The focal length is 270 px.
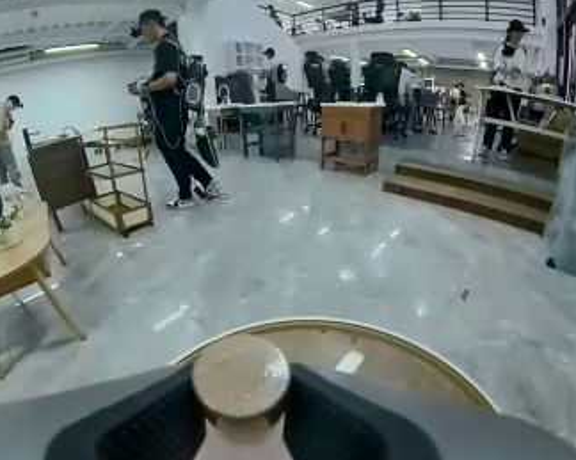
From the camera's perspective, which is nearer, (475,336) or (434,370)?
(434,370)

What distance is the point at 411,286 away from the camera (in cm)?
127.5

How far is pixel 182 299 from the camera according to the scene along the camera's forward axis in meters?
1.180

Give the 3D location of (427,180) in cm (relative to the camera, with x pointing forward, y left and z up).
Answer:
(244.9, -133.3, 46.7)

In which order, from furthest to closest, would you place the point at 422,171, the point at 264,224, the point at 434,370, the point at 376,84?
the point at 376,84, the point at 422,171, the point at 264,224, the point at 434,370

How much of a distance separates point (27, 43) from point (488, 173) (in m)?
7.015

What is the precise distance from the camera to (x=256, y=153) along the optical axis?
398.1 cm

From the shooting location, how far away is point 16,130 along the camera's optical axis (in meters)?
3.501

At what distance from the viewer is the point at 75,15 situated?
292.6 cm

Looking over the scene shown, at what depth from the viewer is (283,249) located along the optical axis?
62.51 inches

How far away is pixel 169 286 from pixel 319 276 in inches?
29.94

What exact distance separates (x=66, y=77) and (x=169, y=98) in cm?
438.2

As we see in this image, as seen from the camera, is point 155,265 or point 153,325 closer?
point 153,325

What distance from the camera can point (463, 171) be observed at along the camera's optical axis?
92.75 inches

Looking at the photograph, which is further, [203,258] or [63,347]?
[203,258]

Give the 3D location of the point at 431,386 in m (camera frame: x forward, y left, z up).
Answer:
(0.412, -0.255, -0.269)

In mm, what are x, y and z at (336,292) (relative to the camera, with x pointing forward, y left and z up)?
(1245, -230, -289)

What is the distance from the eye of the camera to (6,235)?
0.698 metres

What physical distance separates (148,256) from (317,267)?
3.301 feet

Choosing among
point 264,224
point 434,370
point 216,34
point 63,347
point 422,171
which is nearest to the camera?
point 434,370

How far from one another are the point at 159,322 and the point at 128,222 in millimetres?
1033

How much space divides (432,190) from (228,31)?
4.235 metres

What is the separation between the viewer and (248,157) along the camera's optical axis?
381.7cm
